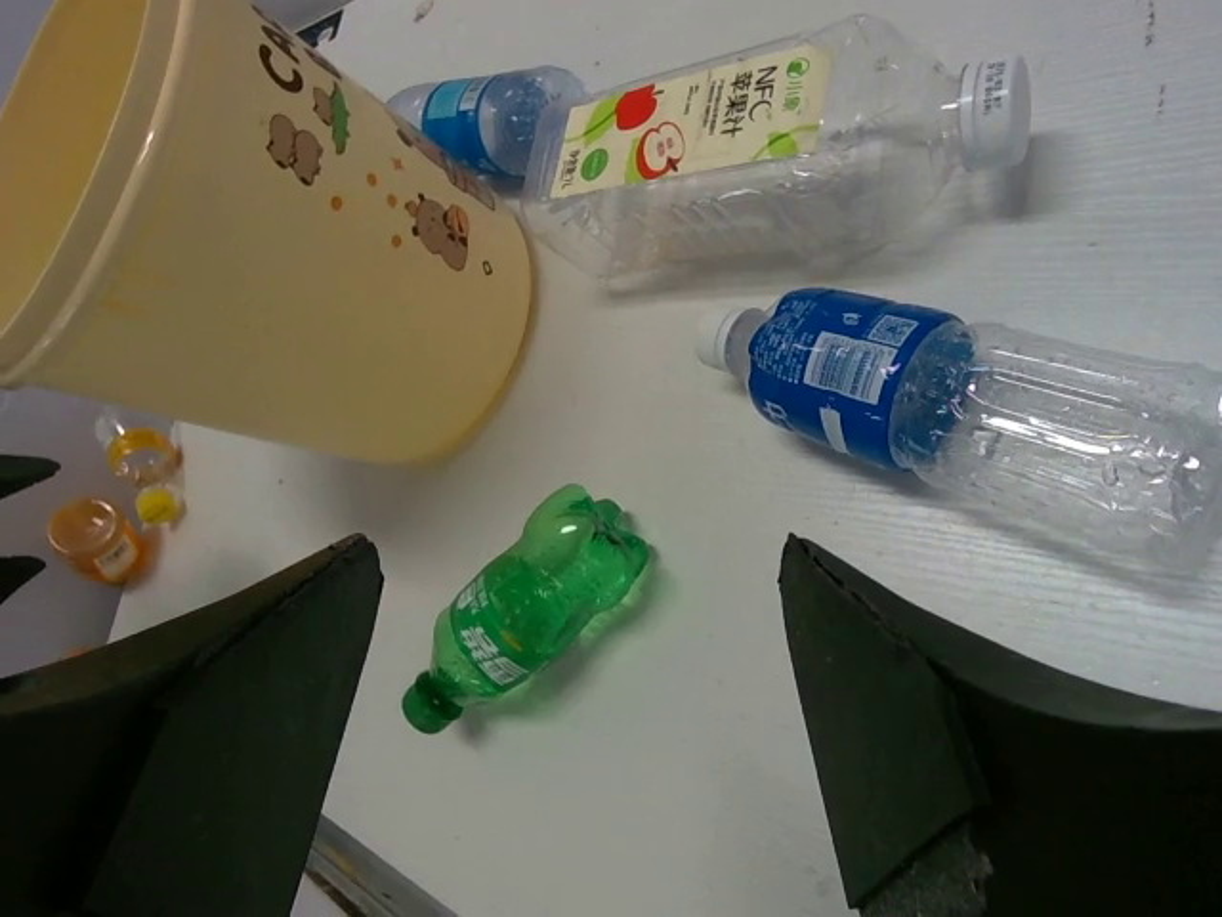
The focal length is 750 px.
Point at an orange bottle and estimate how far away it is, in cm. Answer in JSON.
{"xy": [90, 533], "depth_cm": 70.3}
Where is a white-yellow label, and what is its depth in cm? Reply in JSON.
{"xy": [749, 109], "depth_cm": 31.3}
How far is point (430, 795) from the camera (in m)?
0.439
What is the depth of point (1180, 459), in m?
0.261
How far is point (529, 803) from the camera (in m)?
0.396
